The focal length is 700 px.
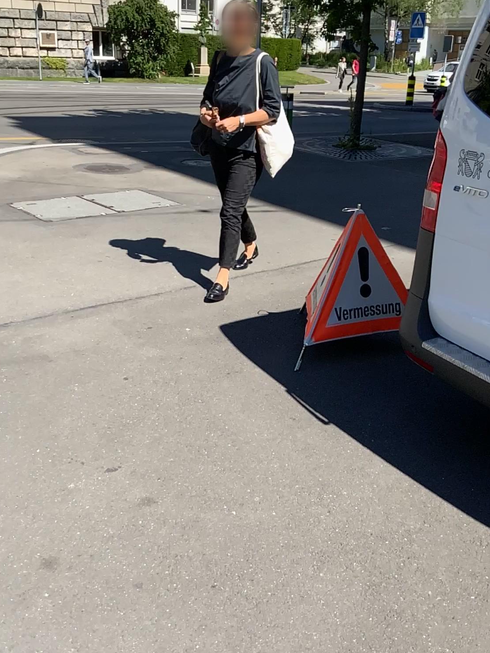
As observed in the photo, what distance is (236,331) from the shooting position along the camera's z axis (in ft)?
12.0

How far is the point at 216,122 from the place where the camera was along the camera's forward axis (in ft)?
13.6

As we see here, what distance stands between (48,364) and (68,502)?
3.49ft

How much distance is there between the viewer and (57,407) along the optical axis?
280 centimetres

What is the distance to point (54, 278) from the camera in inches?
170

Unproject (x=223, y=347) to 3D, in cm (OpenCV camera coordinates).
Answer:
(-11, 10, 345)

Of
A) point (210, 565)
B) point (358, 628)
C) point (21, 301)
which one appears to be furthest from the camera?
point (21, 301)

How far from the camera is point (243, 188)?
4136 millimetres

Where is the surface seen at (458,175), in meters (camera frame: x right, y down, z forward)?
(0.71, -0.50, 2.37)

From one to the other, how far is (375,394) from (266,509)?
1025 mm

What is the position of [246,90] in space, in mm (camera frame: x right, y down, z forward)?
(8, -1370, 4127)

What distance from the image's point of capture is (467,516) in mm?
2280

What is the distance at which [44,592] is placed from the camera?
73.3 inches

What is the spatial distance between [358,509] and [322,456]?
32cm

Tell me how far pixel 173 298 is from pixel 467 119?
217 centimetres

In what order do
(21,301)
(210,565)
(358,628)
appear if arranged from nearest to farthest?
1. (358,628)
2. (210,565)
3. (21,301)

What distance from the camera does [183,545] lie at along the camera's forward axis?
2.07 meters

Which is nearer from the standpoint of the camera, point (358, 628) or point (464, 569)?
point (358, 628)

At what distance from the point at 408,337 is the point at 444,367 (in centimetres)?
20

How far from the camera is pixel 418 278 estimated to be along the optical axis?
2648 mm

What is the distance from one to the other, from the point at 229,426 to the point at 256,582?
2.86 ft

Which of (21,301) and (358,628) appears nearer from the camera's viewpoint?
(358,628)

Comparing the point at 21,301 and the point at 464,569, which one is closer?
the point at 464,569
